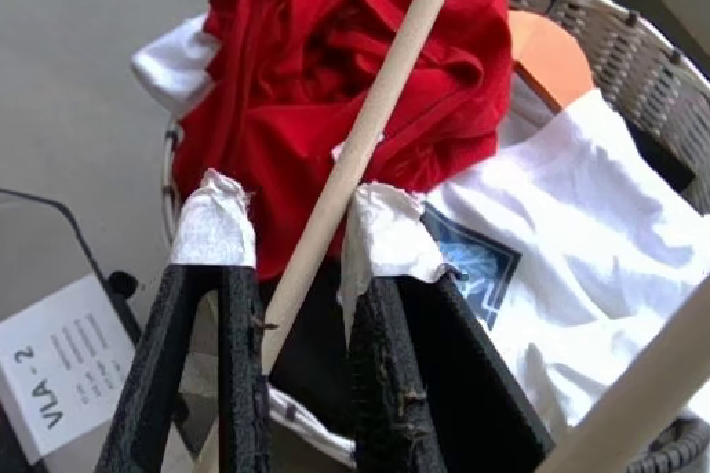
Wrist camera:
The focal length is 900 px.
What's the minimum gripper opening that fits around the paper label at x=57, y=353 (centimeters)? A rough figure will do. About 10cm
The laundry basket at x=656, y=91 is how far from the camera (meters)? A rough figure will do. About 0.58m
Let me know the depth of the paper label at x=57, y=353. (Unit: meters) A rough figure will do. About 0.62m
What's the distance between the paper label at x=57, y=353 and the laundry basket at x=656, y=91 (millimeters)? About 435mm
